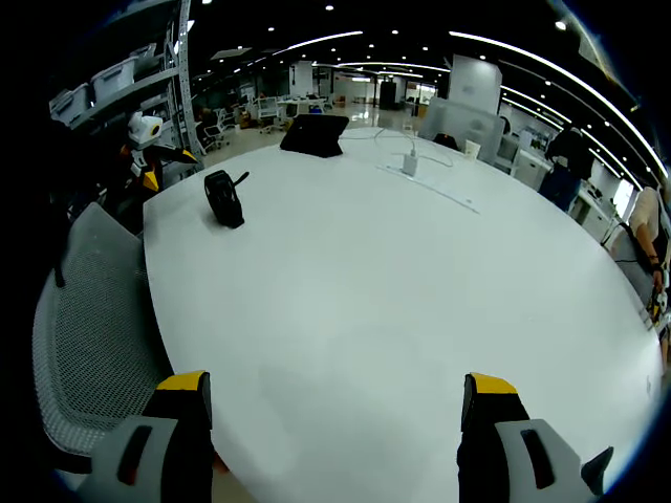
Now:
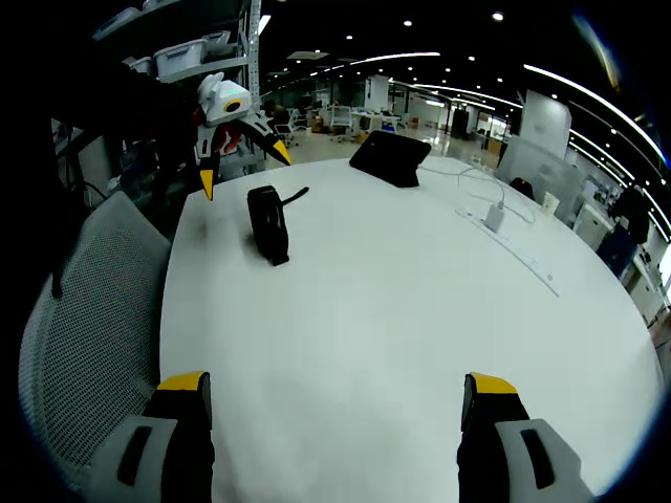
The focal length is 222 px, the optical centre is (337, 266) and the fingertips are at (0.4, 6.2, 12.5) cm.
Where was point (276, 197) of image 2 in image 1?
[227, 178]
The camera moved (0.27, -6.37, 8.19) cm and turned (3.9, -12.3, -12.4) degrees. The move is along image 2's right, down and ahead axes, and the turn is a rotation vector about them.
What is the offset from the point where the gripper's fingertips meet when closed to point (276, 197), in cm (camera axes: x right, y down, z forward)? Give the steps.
In image 1: (227, 178)
Lens distortion: too large to triangulate
Estimated depth ~ 28.4 cm
Right of the camera ~ -8.3 cm
Down from the camera ~ -9.3 cm
From the fingertips = (right, down, depth) - fingertips = (-8.3, -9.3, 28.4) - (0.4, 6.2, 12.5) = (-8.7, -15.5, 15.9) cm
Would closing now pinch that exact spot? no
